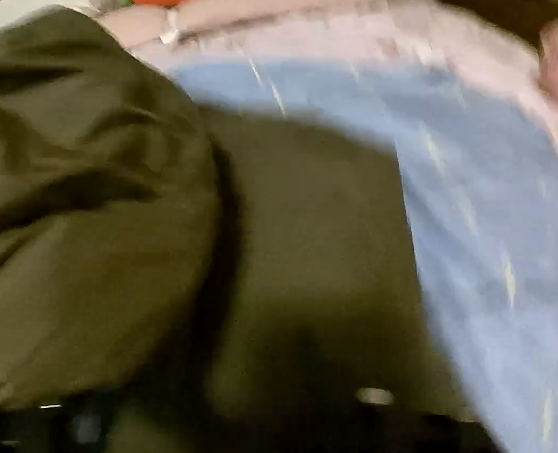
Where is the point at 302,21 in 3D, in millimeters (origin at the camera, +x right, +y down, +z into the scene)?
(96, -598, 833)

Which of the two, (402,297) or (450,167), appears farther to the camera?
(450,167)

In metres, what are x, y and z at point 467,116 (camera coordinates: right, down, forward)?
(0.319, -0.183, 0.461)

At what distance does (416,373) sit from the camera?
181 millimetres

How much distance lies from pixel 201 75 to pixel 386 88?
335 millimetres

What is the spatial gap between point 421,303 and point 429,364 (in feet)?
0.146

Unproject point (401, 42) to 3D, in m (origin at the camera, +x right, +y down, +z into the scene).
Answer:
(0.334, -0.468, 0.709)

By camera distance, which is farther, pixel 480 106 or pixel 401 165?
pixel 480 106

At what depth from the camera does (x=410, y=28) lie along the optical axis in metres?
0.811

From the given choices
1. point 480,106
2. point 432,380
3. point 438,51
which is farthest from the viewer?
point 438,51

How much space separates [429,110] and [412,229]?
0.267 m

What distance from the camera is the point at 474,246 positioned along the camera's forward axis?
295 millimetres

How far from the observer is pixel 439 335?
0.786 ft

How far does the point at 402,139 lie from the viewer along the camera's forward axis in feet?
1.325

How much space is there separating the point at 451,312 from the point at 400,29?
87.0cm

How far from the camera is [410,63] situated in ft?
1.982

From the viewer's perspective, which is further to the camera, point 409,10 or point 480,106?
point 409,10

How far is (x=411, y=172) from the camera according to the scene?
35.9cm

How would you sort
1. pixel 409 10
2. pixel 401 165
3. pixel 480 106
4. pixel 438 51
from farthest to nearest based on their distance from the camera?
1. pixel 409 10
2. pixel 438 51
3. pixel 480 106
4. pixel 401 165

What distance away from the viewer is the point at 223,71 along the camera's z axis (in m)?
0.566

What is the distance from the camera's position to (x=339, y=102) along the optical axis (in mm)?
471

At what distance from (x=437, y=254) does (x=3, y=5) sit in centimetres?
169.8

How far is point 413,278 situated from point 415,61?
59.5cm
